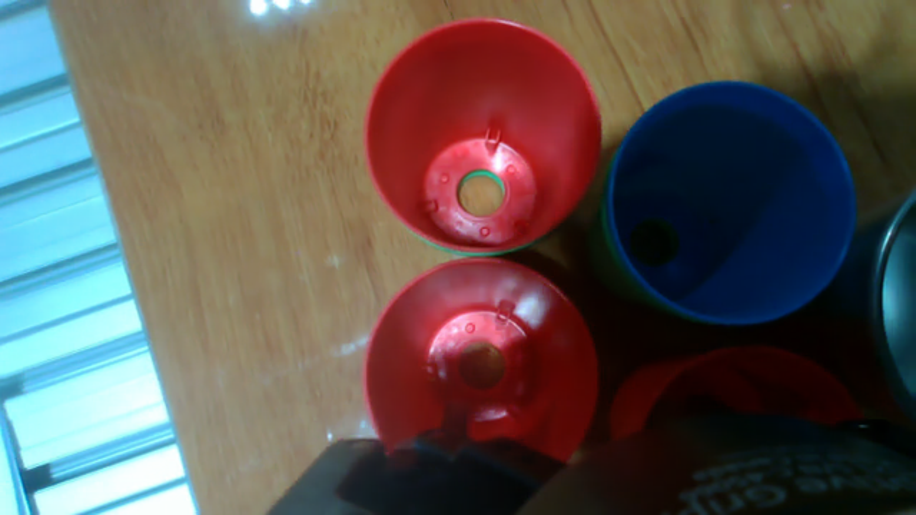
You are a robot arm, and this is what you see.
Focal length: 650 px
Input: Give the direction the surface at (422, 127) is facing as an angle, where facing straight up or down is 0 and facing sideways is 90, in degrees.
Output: 84°
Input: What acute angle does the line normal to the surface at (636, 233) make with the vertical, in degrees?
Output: 13°
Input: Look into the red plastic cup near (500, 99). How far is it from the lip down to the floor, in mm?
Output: 94 millimeters
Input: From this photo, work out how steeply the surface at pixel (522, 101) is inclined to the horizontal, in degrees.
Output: 85°
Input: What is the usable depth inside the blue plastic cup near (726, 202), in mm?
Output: 101 millimeters
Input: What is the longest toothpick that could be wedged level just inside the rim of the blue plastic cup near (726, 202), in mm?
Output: 72 millimeters
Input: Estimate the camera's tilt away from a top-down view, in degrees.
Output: 6°
